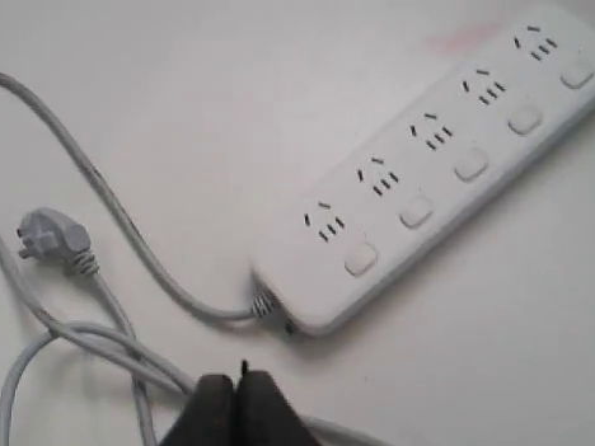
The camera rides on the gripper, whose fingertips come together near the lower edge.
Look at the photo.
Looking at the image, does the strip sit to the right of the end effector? yep
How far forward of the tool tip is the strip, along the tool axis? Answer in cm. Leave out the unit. 26.7
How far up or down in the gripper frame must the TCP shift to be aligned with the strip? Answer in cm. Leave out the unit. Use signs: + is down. -0.4
